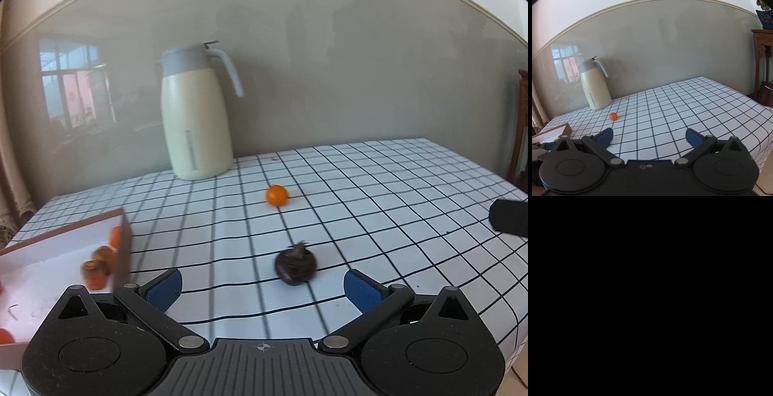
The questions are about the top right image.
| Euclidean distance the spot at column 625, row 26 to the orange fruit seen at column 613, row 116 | 492 mm. |
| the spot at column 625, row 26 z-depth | 516 mm. |
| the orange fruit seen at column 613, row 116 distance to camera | 413 mm. |
